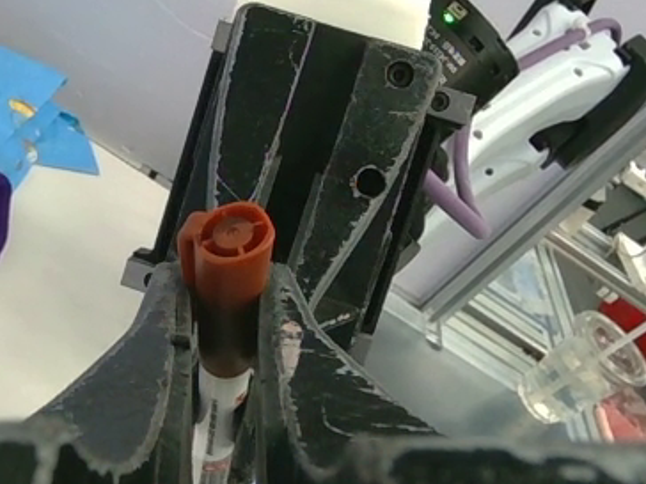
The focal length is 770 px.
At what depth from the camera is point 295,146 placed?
20.8cm

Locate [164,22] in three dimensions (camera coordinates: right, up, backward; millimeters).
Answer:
(-164, 227, -763)

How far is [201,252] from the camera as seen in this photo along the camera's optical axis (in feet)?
0.389

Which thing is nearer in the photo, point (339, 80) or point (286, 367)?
point (286, 367)

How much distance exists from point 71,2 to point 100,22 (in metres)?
0.035

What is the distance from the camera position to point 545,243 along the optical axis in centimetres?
135.1

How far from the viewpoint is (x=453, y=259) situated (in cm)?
89.0

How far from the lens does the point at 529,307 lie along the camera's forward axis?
44.91 inches

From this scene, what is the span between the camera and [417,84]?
212 mm

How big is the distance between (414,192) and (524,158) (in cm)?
32.8

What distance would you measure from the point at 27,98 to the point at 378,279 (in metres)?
0.580

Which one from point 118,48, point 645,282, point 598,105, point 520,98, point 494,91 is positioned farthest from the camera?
point 645,282

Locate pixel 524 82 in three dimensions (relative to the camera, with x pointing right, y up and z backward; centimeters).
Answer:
(11.6, 9.4, -45.5)

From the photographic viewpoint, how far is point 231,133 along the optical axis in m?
0.205

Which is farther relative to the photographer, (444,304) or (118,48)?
(444,304)

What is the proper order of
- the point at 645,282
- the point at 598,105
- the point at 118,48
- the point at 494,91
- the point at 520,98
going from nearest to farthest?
the point at 494,91 → the point at 520,98 → the point at 598,105 → the point at 118,48 → the point at 645,282

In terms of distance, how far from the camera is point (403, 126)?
210 mm

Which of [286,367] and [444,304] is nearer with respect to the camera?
[286,367]

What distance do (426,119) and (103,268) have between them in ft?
1.586

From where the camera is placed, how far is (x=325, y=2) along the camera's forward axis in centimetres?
23.1

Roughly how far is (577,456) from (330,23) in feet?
0.684

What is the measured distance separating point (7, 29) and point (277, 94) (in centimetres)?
67.5

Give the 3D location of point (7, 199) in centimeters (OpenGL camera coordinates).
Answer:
(-25.5, 3.4, -59.4)
